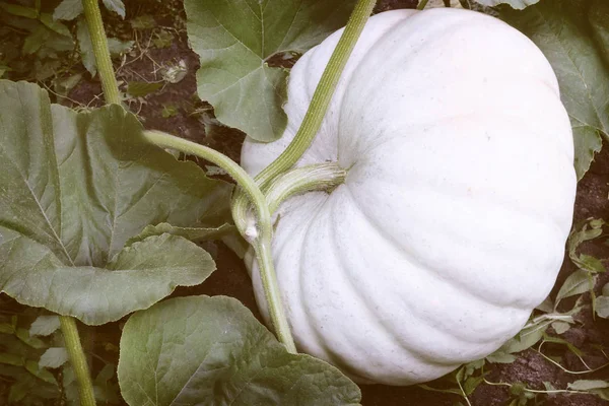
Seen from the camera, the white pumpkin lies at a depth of 932 mm.
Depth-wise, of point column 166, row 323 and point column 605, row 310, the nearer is point column 166, row 323.
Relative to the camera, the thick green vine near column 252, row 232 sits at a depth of 981 mm.
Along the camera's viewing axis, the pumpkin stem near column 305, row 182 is 1002 mm out.
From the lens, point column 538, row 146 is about 945 mm away.
